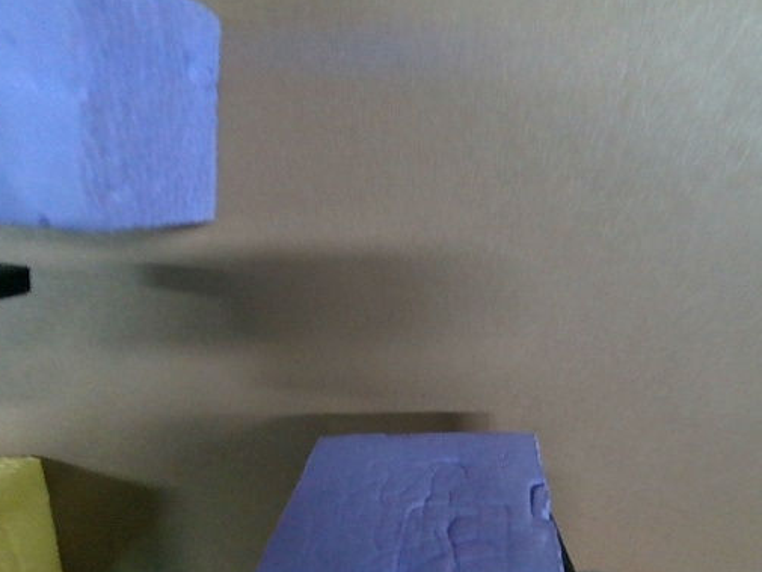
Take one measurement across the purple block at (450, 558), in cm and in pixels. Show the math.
True size ≈ 5.7 cm
Edge pixels: (263, 558), (560, 558)
Size in pixels = 560 - 263 = 297 px
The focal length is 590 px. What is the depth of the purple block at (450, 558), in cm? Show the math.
Depth = focal length * true size / size in pixels = 590 * 5.7 / 297 = 11.3 cm
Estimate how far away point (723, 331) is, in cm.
18.4
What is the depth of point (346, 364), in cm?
19.2
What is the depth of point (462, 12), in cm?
16.6
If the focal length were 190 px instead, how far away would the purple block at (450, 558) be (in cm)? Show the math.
Depth = focal length * true size / size in pixels = 190 * 5.7 / 297 = 3.6 cm
